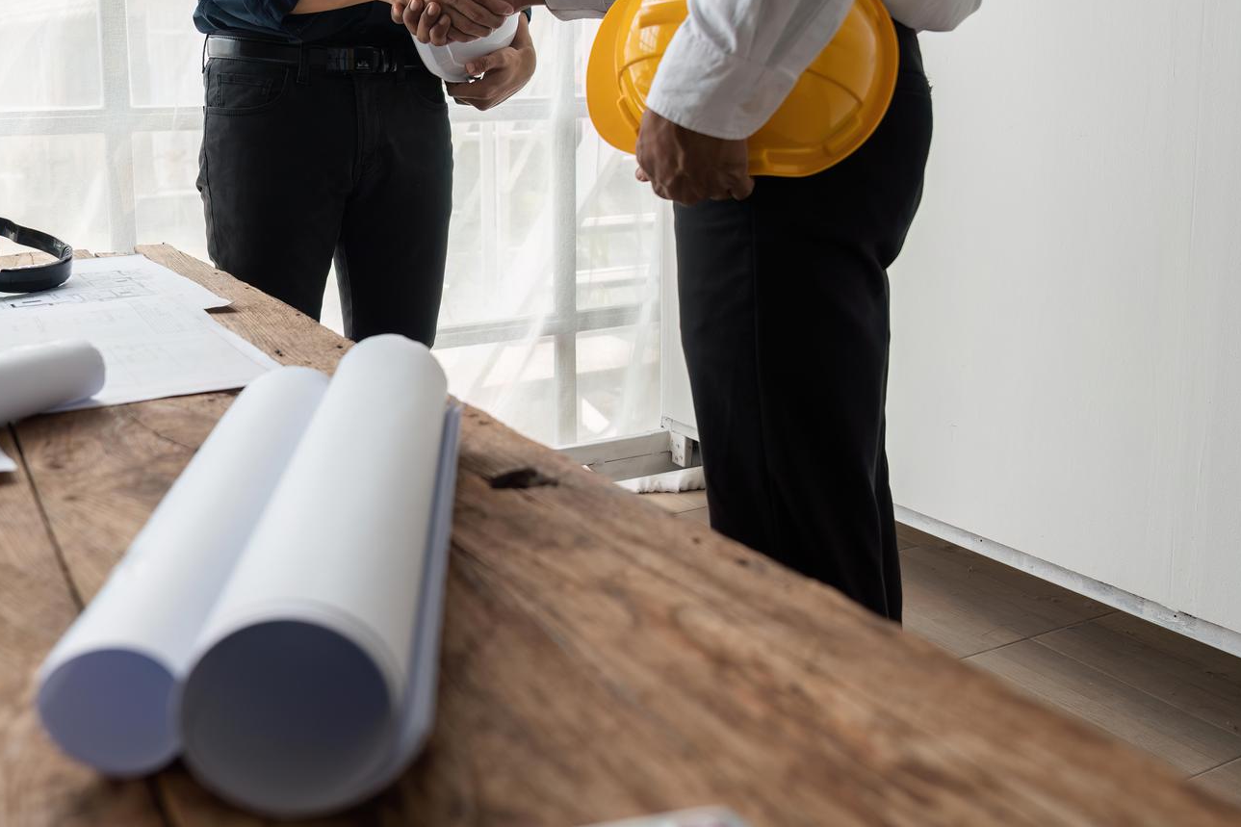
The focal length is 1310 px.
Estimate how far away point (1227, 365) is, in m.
1.937
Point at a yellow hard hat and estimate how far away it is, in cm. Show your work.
Position in the image: (807, 110)
Edges: (588, 55), (888, 99)
Apparent size = √((888 − 588)² + (99 − 55)²) = 303 px
Physical size ≈ 29.0 cm
Depth = focal length × physical size / apparent size = 1310 × 29.0 / 303 = 125.4 cm
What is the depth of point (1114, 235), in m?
2.102
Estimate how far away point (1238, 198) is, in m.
1.908
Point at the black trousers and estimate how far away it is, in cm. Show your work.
Position in the image: (809, 348)
Edges: (791, 564), (897, 33)
Apparent size = √((897 − 791)² + (564 − 33)²) = 541 px
Physical size ≈ 52.2 cm
Depth = focal length × physical size / apparent size = 1310 × 52.2 / 541 = 126.4 cm
